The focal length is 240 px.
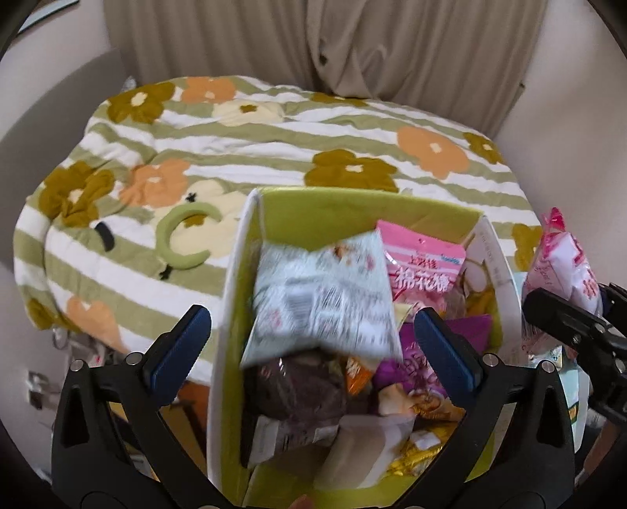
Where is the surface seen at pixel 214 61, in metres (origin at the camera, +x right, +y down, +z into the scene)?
(-0.510, -0.928, 0.919)

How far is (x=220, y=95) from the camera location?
853mm

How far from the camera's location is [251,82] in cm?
95.6

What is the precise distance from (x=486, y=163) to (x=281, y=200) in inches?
40.89

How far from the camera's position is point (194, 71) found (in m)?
0.937

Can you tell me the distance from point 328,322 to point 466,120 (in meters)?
1.530

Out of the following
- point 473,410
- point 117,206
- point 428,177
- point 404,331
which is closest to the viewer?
point 473,410

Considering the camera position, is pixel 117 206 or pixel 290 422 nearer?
pixel 290 422

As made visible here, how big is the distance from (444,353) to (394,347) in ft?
0.333

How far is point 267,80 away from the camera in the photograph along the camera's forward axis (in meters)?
1.056

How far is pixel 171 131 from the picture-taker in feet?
2.401

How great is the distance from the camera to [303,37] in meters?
0.834

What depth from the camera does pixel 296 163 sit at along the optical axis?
70.9 centimetres

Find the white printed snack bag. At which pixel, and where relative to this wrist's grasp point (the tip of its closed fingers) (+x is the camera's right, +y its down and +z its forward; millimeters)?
[321, 301], offset (6, 8, 36)

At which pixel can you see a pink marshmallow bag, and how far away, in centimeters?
(423, 266), 23.5 centimeters

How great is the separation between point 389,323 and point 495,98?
1.508 metres

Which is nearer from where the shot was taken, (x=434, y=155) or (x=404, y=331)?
(x=404, y=331)

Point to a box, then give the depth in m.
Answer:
(234,274), 0.167 m

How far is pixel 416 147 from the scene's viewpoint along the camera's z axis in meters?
0.775

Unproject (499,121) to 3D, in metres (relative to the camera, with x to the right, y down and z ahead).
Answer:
(1.103, -0.710, 0.980)
